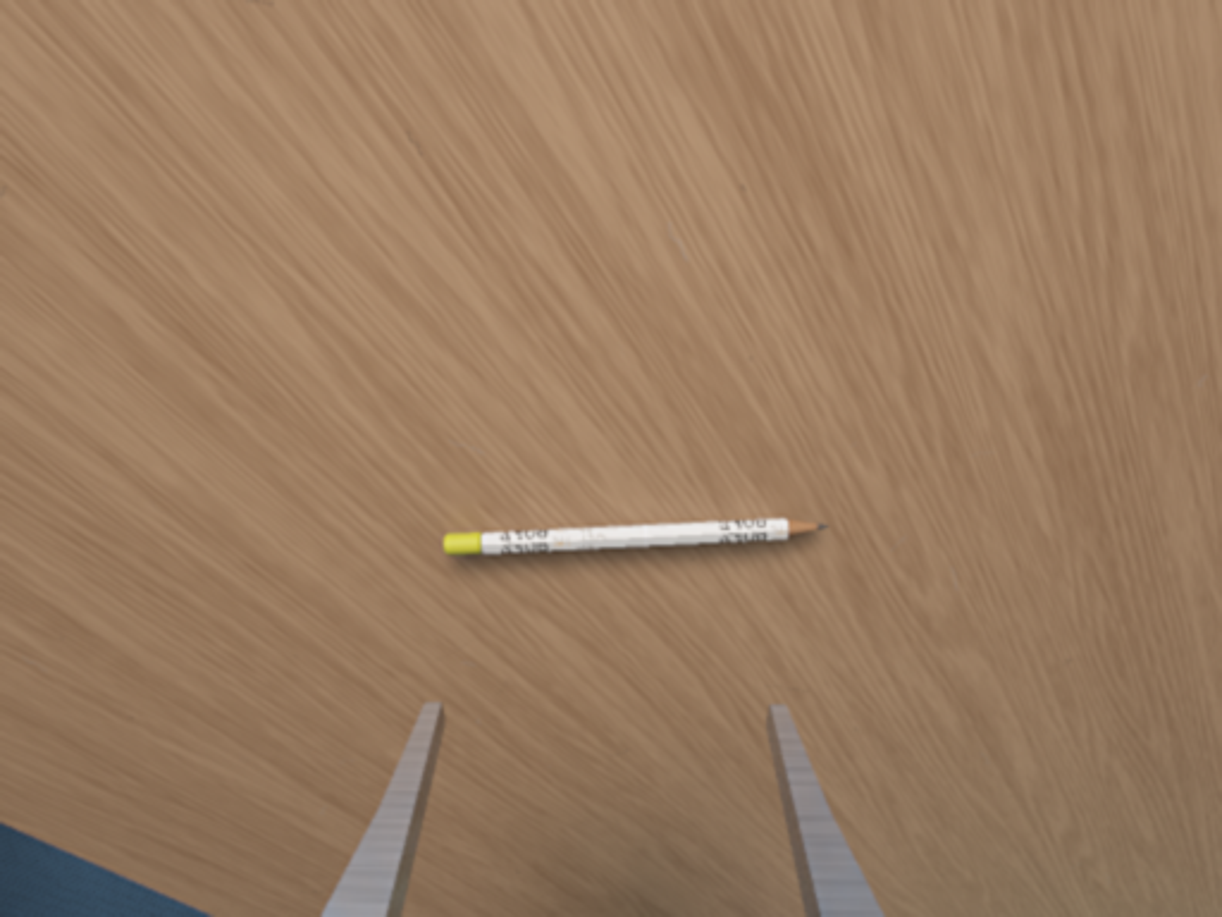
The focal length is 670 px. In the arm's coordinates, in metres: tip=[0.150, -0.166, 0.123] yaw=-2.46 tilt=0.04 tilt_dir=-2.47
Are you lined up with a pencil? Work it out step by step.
Pencil: at (626, 536)
Spot straight below the gripper: (597, 448)
Gap right in the image ≈ 0.010 m
Gap up in the image ≈ -0.031 m
Image right, in the arm's axes = (cos(yaw), sin(yaw)) = (cos(-2.46), sin(-2.46)) = (-0.777, -0.630)
Image up, in the arm's axes = (-sin(yaw), cos(yaw)) = (0.630, -0.777)
Move = gap right · image right + gap up · image up = 0.010 · (-0.777, -0.630) + (-0.031) · (0.630, -0.777) = (-0.027, 0.018) m
Goal = tip + move = (0.150, -0.166) + (-0.027, 0.018) = (0.123, -0.148) m
Length of the move = √((-0.027)² + 0.018²) = 0.032 m
Lined up (within 0.02 m)? 0.032 ≥ 0.02, so no
